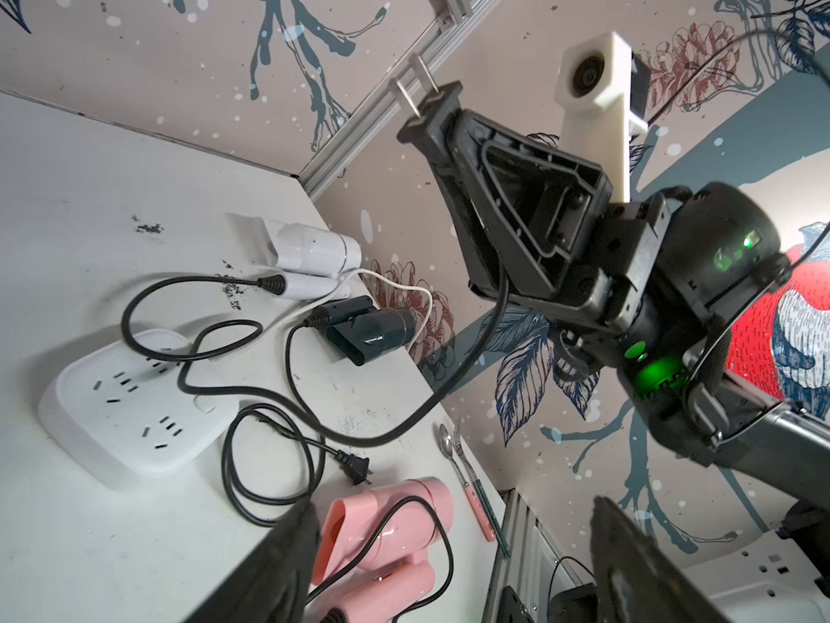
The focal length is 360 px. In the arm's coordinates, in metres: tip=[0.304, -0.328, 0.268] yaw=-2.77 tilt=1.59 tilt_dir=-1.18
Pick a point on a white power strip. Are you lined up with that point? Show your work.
White power strip: pixel (116, 412)
Going straight down, the gripper lands: below the picture
Gap right in the picture ≈ -0.092 m
Gap up in the picture ≈ 0.125 m
Picture right, in the arm's axes = (cos(yaw), sin(yaw)) = (cos(-2.77), sin(-2.77)) = (-0.932, -0.363)
Picture up, in the arm's axes = (-sin(yaw), cos(yaw)) = (0.363, -0.932)
Move = gap right × picture right + gap up × picture up = -0.092 × (-0.932, -0.363) + 0.125 × (0.363, -0.932) = (0.131, -0.083) m
Target = tip + move = (0.304, -0.328) + (0.131, -0.083) = (0.435, -0.411) m
Distance to move = √(0.131² + (-0.083)²) = 0.155 m
Lined up (within 0.02 m)? 0.155 ≥ 0.02, so no
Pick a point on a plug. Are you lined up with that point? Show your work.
Plug: pixel (353, 465)
Going straight down, the gripper lands: below the picture
Gap right in the picture ≈ 0.103 m
Gap up in the picture ≈ 0.230 m
Picture right, in the arm's axes = (cos(yaw), sin(yaw)) = (cos(-2.77), sin(-2.77)) = (-0.932, -0.363)
Picture up, in the arm's axes = (-sin(yaw), cos(yaw)) = (0.363, -0.932)
Move = gap right × picture right + gap up × picture up = 0.103 × (-0.932, -0.363) + 0.230 × (0.363, -0.932) = (-0.013, -0.252) m
Target = tip + move = (0.304, -0.328) + (-0.013, -0.252) = (0.291, -0.580) m
Distance to move = √((-0.013)² + (-0.252)²) = 0.252 m
Lined up (within 0.02 m)? 0.252 ≥ 0.02, so no
